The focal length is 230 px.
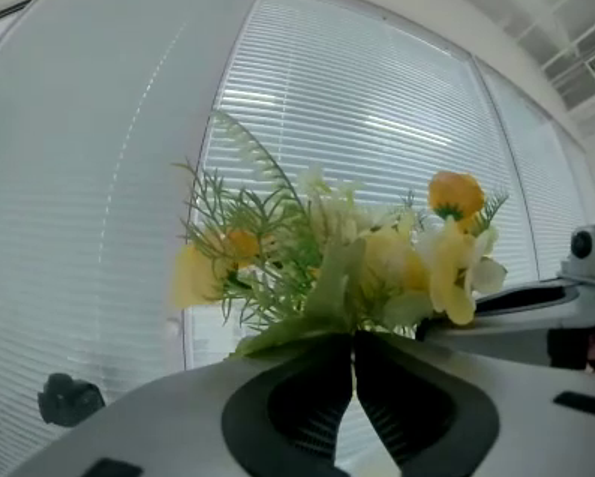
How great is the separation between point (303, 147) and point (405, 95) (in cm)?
41.8

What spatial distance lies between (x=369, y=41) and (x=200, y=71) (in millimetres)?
581

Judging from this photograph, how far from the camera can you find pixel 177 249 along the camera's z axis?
408 mm

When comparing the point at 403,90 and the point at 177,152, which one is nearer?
the point at 177,152

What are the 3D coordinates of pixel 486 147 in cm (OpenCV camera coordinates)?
(69.1, -34.7, 61.7)

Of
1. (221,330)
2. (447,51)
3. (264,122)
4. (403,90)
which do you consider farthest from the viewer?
(447,51)

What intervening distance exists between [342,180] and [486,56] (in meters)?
1.463

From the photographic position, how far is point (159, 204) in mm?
414

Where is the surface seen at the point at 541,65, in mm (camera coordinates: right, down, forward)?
(2642, -2040, 1185)

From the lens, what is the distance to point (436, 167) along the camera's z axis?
547 millimetres

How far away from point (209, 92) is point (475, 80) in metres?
1.147

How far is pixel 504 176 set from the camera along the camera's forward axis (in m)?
0.609

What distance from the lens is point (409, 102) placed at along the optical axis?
580 millimetres

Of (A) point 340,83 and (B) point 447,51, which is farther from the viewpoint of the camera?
(B) point 447,51

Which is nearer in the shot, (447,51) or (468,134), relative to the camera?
(468,134)

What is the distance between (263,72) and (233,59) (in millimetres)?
91

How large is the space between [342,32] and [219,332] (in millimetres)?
929

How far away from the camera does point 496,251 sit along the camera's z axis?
0.533 meters

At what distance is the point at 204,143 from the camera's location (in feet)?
1.482

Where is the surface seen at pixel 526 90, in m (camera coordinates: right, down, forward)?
(1.551, -1.073, 0.879)

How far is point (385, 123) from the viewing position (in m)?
0.544

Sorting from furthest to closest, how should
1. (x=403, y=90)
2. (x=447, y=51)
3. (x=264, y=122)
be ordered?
(x=447, y=51) > (x=403, y=90) > (x=264, y=122)

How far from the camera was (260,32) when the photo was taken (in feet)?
1.744
